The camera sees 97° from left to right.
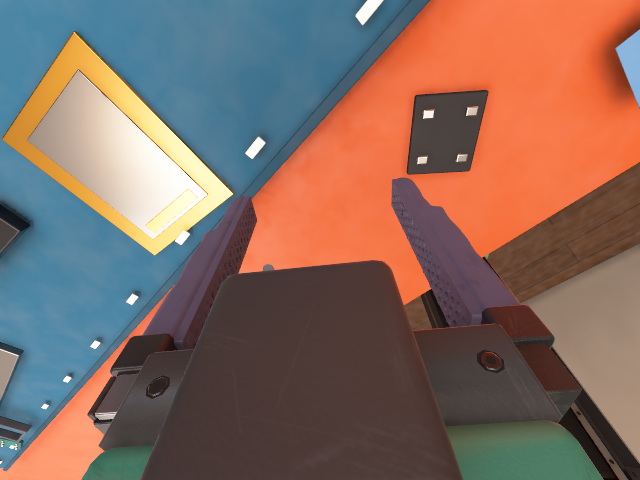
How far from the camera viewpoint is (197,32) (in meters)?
0.206

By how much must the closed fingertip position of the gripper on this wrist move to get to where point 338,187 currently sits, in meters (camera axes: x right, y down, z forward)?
(0.018, -0.031, 0.124)

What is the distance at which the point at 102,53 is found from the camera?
0.705ft

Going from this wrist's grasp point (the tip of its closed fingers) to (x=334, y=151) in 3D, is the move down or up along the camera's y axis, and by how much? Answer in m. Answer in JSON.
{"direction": "up", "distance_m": 0.061}

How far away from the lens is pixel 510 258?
125.4cm

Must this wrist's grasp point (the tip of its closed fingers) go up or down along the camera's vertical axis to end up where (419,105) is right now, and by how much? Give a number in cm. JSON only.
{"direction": "up", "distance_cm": 9.1}

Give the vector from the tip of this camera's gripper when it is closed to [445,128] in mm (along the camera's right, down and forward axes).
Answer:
(110, -75, 84)

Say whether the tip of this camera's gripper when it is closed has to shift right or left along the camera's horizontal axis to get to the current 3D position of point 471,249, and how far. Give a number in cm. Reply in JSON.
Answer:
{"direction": "right", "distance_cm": 5.2}

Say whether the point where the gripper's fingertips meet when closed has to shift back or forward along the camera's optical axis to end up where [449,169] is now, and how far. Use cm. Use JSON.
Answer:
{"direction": "forward", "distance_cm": 10.4}

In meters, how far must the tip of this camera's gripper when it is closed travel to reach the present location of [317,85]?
0.114

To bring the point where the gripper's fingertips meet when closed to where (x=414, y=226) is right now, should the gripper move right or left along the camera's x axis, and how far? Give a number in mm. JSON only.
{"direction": "right", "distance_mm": 40}

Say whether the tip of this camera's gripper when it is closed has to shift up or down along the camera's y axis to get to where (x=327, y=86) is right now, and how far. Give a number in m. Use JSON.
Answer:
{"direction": "up", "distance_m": 0.098}

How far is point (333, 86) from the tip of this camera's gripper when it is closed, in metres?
0.113

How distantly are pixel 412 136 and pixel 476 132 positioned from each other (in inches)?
2.20

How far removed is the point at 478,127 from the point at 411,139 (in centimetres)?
5.8

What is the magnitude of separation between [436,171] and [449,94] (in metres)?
0.067

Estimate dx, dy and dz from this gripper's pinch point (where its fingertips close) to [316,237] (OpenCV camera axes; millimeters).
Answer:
(-5, 20, 159)

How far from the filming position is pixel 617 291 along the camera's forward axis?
1.153 meters

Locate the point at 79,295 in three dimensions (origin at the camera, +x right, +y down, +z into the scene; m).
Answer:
(-0.308, 0.071, 0.363)

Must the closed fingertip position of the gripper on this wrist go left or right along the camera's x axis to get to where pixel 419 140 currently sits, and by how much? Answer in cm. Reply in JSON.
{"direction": "right", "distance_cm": 8.9}
